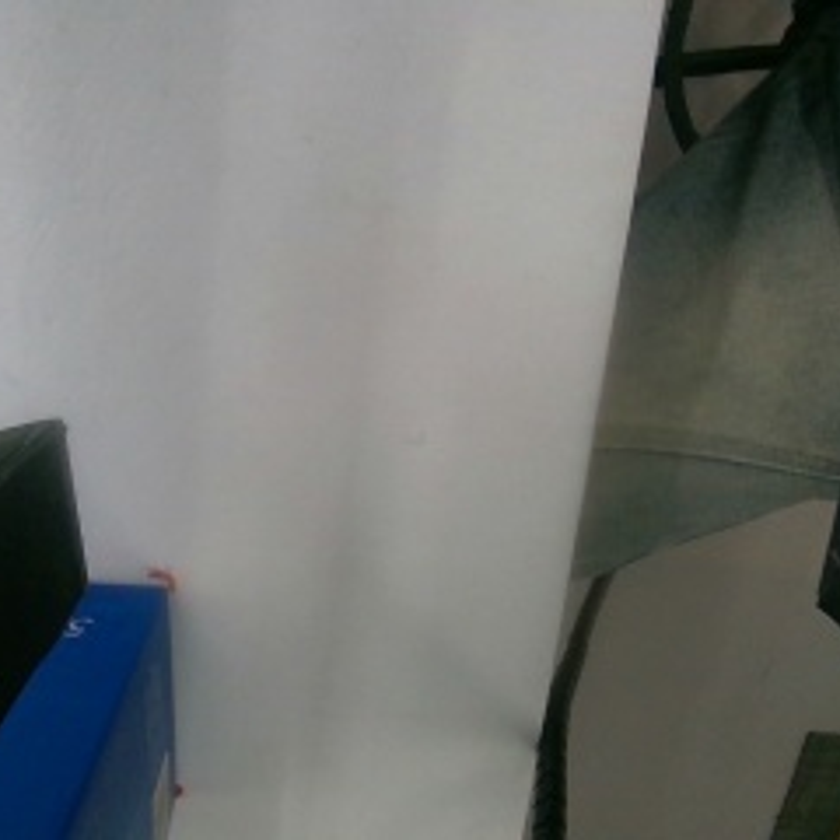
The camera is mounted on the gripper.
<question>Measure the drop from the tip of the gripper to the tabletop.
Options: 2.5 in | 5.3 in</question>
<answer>5.3 in</answer>
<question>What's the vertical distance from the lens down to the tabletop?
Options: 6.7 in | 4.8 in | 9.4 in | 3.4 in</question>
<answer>9.4 in</answer>
